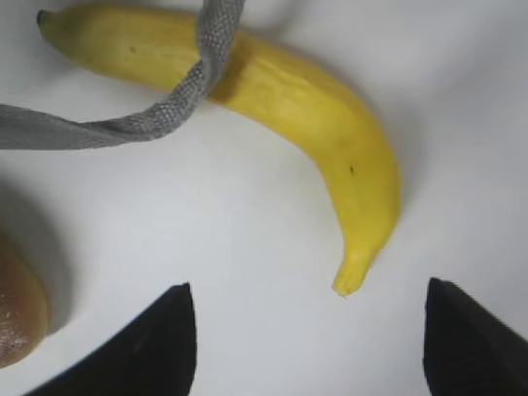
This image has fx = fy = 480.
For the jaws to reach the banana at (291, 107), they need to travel 6 mm to the left, 28 mm up and 119 mm forward.
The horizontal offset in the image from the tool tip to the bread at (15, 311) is 138 mm to the left.
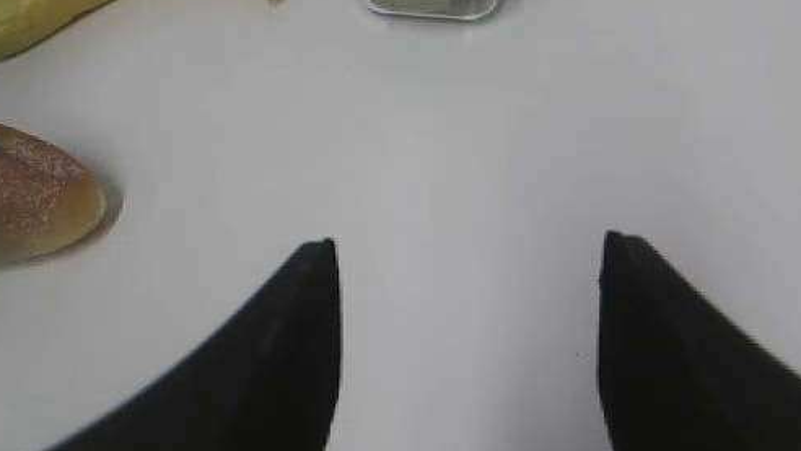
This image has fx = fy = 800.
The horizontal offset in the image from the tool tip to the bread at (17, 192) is 200 mm to the left.
